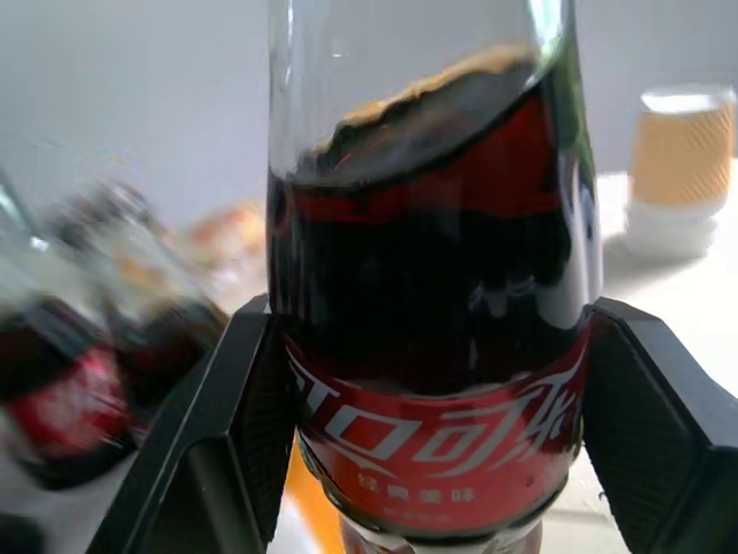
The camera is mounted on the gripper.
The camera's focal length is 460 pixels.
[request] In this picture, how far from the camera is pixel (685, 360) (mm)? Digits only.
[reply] 65
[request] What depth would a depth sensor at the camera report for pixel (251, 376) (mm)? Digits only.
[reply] 63
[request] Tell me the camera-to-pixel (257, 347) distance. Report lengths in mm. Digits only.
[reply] 68
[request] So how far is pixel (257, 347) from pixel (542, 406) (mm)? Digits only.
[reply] 42
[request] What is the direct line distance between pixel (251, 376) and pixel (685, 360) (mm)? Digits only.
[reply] 62
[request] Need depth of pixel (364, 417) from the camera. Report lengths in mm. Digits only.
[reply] 63
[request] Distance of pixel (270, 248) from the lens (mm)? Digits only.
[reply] 74
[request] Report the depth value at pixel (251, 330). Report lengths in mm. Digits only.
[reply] 72
